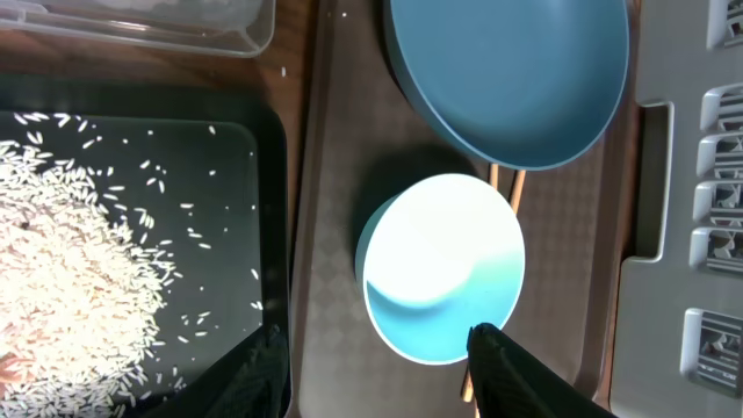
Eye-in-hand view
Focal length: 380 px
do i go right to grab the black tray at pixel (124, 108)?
no

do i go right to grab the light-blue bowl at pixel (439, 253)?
yes

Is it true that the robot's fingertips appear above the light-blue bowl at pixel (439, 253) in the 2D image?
no

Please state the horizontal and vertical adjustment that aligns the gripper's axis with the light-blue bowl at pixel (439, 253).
right 0.049 metres; down 0.082 metres

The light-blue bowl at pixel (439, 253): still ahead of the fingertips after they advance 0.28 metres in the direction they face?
no

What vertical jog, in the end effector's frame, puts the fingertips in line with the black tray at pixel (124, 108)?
up 0.033 metres

